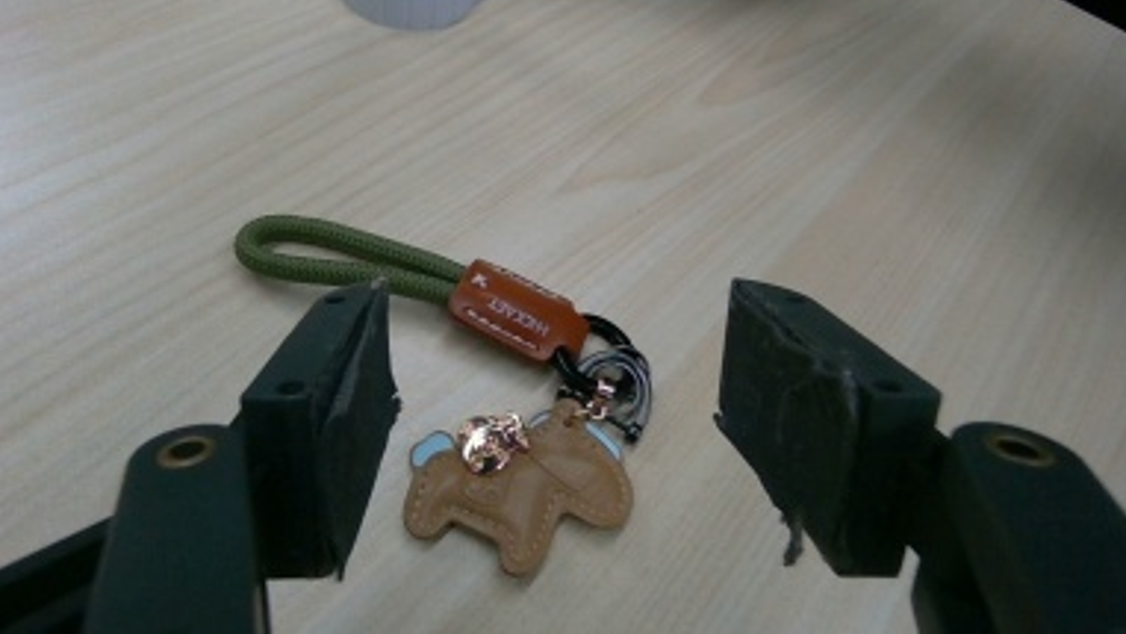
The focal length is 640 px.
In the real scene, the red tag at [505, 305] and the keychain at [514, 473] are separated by 4.5 cm, point to point.
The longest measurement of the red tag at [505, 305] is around 3.9 cm.
